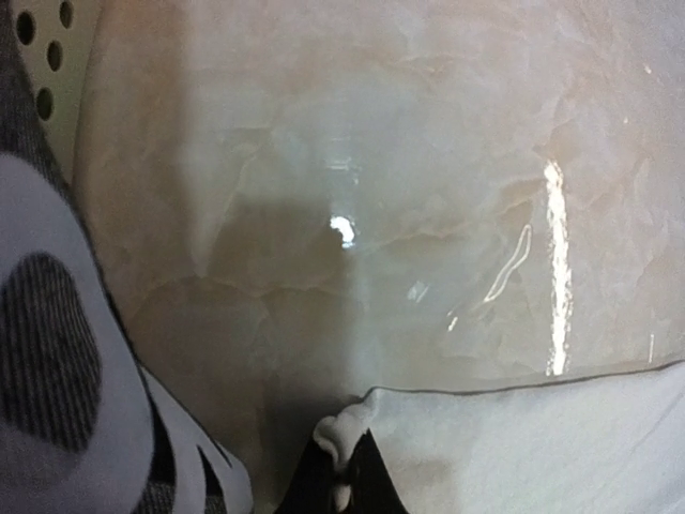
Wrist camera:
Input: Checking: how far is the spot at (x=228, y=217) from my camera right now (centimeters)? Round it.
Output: It's roughly 10 centimeters from the lens.
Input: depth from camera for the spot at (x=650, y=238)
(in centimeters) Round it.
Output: Depth: 11 centimeters.
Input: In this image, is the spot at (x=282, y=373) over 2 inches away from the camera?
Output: Yes.
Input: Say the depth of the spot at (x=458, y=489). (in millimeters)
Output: 98 millimeters from the camera.
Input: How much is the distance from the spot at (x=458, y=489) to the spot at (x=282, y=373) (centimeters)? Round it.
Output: It comes to 7 centimeters.
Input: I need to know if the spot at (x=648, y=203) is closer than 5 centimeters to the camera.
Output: No.
